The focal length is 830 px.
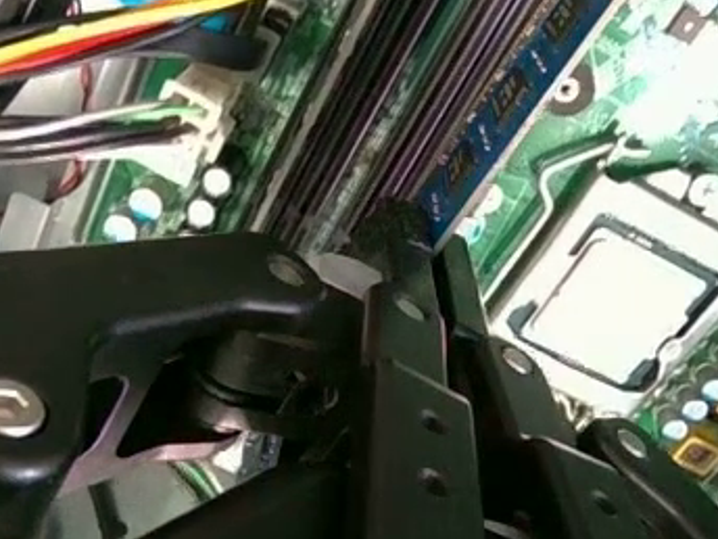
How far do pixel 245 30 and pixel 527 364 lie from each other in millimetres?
80

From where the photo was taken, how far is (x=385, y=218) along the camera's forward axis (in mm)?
162

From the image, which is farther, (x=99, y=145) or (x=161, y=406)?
(x=99, y=145)

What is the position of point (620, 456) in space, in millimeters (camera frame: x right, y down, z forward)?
(37, 27, 117)

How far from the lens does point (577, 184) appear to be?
7.30 inches

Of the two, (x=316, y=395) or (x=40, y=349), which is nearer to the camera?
(x=40, y=349)

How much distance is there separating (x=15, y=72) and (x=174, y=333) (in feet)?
0.20

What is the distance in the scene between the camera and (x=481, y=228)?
0.19 meters

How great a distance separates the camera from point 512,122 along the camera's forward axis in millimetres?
160

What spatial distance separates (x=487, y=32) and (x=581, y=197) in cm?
4.2

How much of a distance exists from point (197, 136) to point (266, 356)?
0.07 metres

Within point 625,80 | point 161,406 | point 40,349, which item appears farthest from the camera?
point 625,80

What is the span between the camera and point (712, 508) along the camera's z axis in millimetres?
114

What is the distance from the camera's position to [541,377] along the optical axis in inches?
5.08

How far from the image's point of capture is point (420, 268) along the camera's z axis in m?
0.15

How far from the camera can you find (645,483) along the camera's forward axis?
0.11 meters

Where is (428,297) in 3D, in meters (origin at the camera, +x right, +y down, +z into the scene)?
(0.011, 0.005, 0.136)
